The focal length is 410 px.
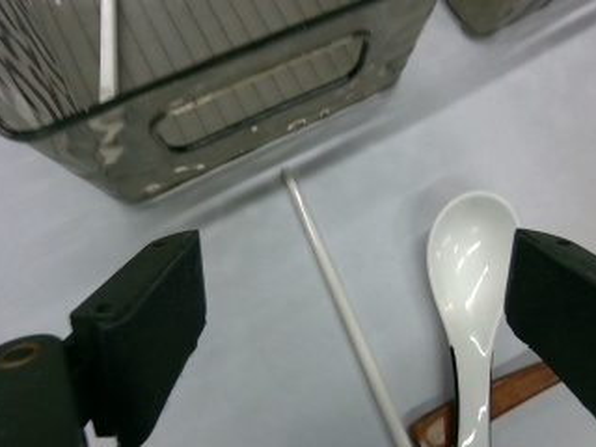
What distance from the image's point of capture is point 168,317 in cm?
8.1

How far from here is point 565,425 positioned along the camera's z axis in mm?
172

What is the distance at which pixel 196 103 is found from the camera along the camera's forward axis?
0.131m

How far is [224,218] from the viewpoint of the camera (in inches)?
7.47

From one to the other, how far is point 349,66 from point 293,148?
2.04 inches

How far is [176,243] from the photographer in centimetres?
9.2

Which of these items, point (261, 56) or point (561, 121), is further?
point (561, 121)

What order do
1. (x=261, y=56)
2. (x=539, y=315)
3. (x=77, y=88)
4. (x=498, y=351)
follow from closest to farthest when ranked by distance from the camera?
(x=539, y=315)
(x=261, y=56)
(x=498, y=351)
(x=77, y=88)

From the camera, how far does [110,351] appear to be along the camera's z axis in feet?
0.210

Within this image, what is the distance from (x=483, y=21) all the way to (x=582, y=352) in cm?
17.9

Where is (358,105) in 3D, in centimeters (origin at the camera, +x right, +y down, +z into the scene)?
(3.1, -5.9, 20.1)

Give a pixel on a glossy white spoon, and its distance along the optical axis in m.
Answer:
[472,280], 0.178 m

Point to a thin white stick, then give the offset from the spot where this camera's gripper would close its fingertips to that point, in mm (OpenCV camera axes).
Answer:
[343,308], offset (4, 31, 68)

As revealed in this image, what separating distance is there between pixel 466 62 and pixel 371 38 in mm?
89

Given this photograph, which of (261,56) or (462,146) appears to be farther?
(462,146)

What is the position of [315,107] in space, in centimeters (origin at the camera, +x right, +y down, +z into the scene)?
(0.8, -5.1, 17.8)

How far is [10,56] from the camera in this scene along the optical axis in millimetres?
147

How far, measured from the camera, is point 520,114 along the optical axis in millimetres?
201

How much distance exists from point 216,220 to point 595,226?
0.184 m
